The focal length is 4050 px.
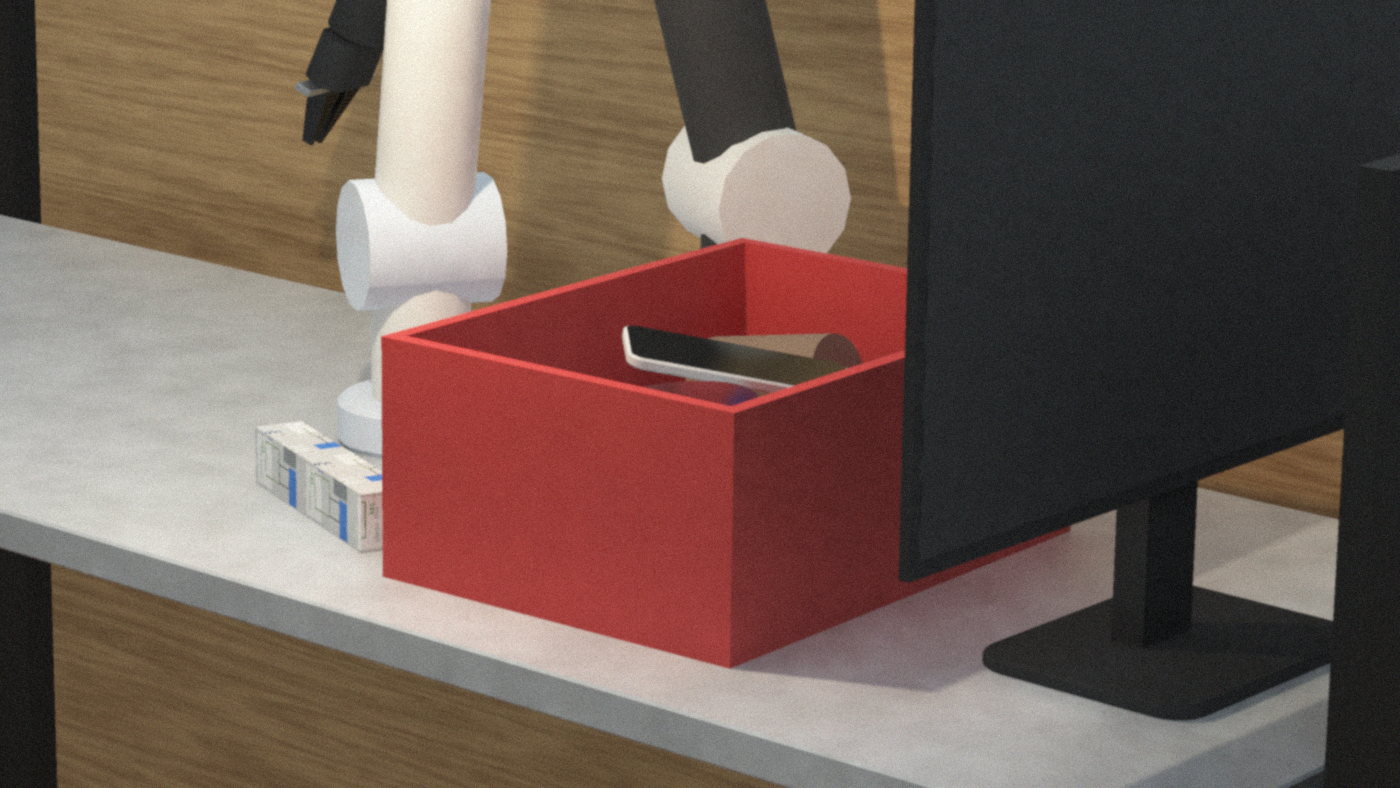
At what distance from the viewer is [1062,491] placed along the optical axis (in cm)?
249.7

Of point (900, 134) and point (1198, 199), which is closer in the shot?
point (1198, 199)

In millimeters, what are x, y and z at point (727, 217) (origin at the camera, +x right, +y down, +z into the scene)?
(21, -134, 3075)

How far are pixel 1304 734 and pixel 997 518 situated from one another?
0.238 m

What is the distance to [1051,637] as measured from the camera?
2.637 metres

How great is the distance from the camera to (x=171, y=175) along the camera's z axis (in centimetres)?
381.1

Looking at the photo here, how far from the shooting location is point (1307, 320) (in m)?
2.678

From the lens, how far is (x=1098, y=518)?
2.934 metres

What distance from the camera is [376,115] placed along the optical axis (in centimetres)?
362.0

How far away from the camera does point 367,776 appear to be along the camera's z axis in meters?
3.794

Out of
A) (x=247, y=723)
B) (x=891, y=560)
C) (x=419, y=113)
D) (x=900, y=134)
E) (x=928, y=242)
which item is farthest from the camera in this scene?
(x=247, y=723)

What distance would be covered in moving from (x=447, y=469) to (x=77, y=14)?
1.281m

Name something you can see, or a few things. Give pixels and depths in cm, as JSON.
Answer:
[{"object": "monitor", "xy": [1131, 304], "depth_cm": 251.7}, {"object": "phone", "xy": [720, 360], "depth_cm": 277.7}]

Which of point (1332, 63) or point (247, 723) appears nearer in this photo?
point (1332, 63)

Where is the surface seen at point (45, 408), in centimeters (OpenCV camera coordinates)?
(-51.4, 1.1, 318.4)

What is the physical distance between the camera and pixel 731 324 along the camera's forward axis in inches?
119.09

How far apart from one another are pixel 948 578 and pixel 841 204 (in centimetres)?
42.7

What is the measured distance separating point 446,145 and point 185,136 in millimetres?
846
